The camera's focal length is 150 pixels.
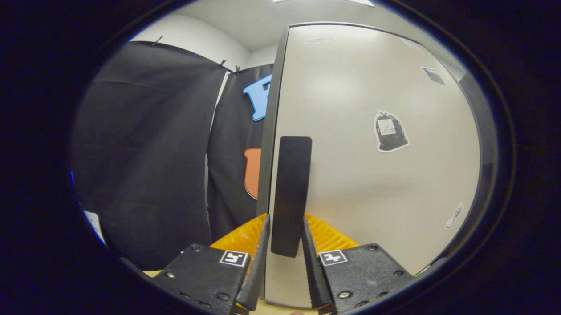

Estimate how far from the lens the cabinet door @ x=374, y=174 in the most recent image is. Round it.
14 cm.

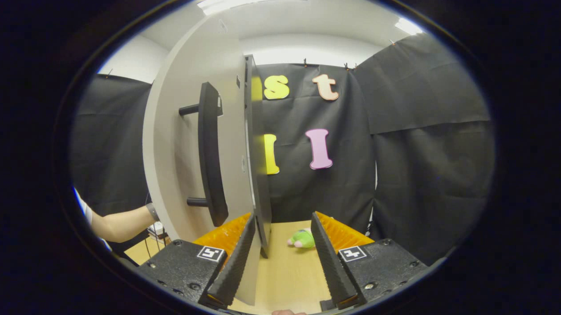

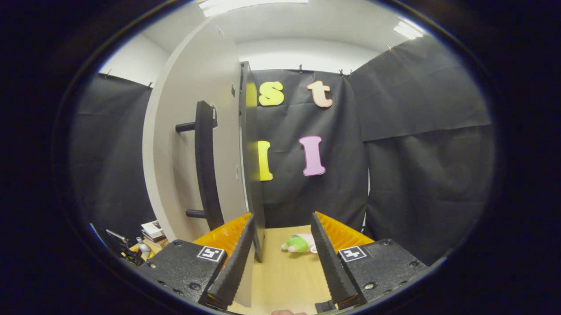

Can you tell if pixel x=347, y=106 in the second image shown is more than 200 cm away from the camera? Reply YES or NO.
NO.

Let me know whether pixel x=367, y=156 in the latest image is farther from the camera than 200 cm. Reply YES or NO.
NO.

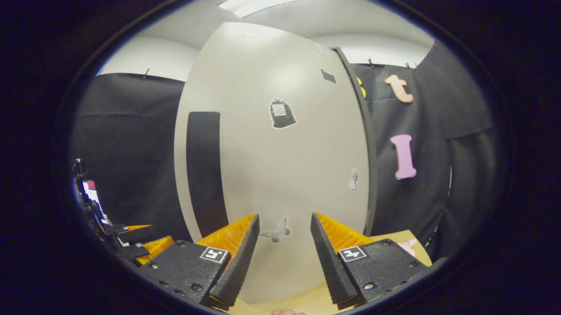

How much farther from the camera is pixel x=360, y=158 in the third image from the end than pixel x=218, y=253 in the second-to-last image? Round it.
74 cm.

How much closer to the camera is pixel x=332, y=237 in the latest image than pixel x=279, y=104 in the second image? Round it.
65 cm.

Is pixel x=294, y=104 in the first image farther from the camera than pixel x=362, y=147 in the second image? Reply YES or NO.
NO.

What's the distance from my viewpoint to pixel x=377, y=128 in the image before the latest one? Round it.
88 cm.

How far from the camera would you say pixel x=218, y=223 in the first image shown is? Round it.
84 cm.

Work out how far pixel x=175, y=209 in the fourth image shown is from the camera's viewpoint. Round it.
77 cm.

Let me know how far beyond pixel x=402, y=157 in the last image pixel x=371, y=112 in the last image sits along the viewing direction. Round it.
12 cm.

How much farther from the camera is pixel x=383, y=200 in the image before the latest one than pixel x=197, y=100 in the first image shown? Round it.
16 cm.

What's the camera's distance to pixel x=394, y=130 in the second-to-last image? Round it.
74 cm.

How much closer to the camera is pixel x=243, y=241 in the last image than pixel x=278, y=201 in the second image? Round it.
68 cm.

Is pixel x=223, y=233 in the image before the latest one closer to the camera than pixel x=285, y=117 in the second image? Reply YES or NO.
YES.

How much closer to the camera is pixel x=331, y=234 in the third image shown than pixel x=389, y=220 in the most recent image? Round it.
60 cm.

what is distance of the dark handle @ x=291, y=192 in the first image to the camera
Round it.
14 cm.

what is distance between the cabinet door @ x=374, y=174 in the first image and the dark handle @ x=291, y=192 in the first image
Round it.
10 cm.

